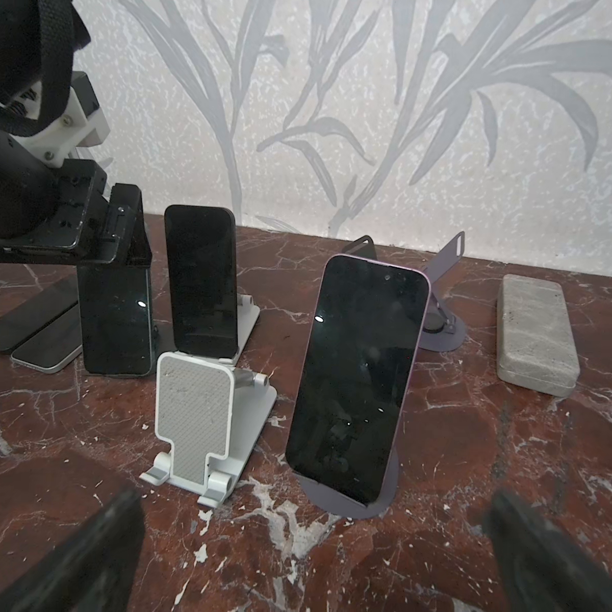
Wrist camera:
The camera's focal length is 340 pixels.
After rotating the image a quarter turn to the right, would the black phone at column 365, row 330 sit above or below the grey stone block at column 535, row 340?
Above.

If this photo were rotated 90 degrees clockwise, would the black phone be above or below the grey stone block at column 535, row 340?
Above.

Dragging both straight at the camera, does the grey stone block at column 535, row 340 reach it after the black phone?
Yes.

